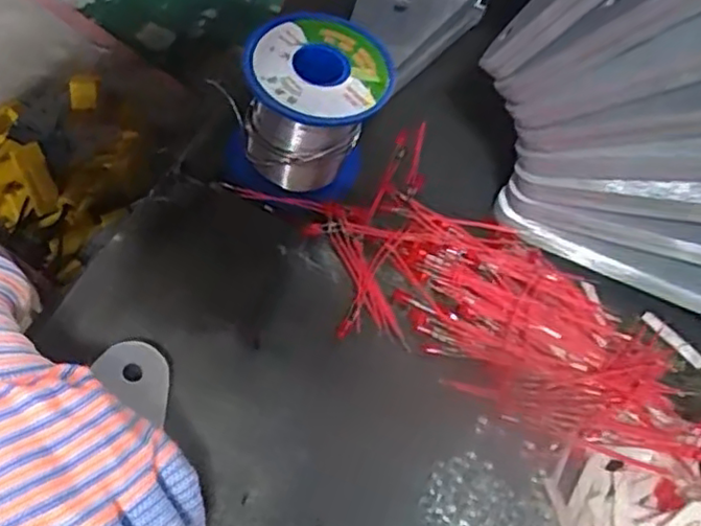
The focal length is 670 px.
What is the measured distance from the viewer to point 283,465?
0.26 m

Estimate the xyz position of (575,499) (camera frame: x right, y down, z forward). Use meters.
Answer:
(0.083, 0.091, 0.280)

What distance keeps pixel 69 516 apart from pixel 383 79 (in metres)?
0.23

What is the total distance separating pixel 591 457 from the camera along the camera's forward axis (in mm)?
288

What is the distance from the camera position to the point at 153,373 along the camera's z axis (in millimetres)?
254

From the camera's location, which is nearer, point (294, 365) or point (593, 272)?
point (294, 365)

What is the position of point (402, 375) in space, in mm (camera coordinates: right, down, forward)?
(20, 48, 293)

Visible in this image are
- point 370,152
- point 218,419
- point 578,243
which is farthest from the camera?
point 370,152

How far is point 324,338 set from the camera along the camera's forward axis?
0.958 ft

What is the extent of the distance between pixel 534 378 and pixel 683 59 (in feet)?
0.43

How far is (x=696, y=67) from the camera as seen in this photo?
26.0 cm

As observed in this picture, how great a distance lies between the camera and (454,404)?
0.29 meters

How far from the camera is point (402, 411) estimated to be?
0.28 metres

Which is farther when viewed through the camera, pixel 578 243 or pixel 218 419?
pixel 578 243

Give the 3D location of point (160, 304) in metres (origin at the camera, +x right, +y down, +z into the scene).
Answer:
(-0.084, 0.018, 0.284)

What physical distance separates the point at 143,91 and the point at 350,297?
1261mm

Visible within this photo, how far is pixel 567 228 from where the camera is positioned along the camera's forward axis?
0.33 meters

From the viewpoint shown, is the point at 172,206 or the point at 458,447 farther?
the point at 172,206

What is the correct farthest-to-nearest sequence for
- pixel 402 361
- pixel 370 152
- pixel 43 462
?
1. pixel 370 152
2. pixel 402 361
3. pixel 43 462

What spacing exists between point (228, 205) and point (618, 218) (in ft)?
0.57

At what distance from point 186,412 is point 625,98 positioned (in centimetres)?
20.6

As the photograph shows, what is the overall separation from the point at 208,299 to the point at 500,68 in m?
0.16

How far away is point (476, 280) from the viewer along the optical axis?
1.056 ft
